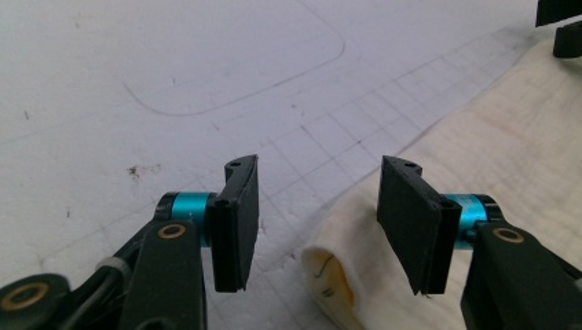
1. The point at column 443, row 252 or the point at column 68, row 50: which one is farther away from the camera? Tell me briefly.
It's the point at column 68, row 50.
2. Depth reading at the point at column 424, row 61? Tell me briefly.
Its depth is about 21.6 centimeters.
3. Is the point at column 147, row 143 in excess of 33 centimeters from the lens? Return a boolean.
false
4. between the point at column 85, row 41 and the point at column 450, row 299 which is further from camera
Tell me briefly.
I'd go with the point at column 85, row 41.
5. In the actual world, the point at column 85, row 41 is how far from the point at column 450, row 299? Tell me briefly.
About 21.4 centimeters apart.
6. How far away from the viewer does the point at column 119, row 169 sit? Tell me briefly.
The camera is 12.6 centimeters from the point at column 119, row 169.
